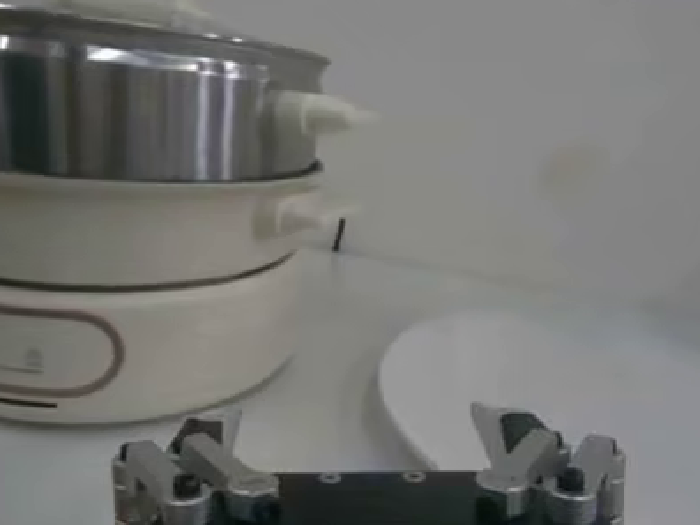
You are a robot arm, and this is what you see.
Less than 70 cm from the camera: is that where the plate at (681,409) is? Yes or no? yes
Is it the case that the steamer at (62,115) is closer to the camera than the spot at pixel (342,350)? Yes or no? yes
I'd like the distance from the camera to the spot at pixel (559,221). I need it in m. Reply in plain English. Measured from the camera, the spot at pixel (559,221) is 0.690 m away.
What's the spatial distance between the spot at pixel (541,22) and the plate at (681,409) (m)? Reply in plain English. In the real scene, the spot at pixel (541,22) and the plate at (681,409) are separated by 0.425 m, point to point.
